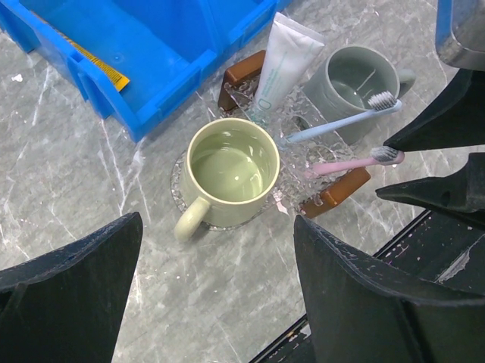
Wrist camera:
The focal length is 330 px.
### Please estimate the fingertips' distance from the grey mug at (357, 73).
36.5 cm.

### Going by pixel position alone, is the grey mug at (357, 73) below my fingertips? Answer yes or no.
No.

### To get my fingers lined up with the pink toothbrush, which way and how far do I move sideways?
Right 12.0 cm.

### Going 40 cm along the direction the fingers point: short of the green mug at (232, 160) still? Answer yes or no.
No.

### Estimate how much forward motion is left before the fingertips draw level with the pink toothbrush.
8.9 cm.

